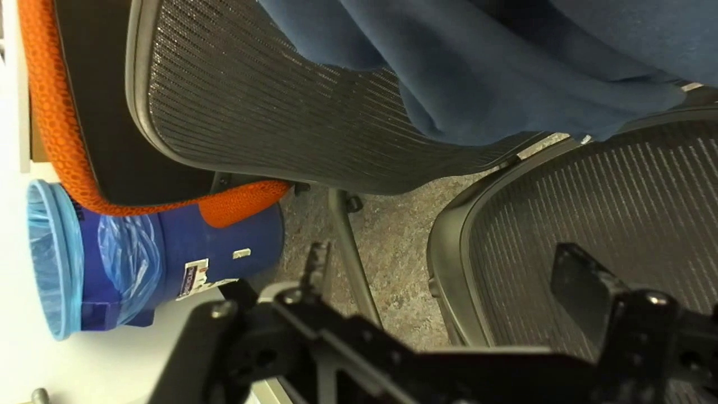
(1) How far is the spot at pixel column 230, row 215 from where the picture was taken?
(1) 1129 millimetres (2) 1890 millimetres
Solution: 1
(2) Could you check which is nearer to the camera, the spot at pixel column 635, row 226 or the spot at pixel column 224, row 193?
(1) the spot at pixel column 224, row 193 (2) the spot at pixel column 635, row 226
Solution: 2
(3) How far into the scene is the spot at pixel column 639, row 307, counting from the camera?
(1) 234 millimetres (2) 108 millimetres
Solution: 2
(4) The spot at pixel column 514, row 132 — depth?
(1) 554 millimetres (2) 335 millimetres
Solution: 2
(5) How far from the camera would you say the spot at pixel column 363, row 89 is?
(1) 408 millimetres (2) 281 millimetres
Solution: 1
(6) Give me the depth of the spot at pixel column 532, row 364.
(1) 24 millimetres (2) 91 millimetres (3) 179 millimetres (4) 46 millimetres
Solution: 2
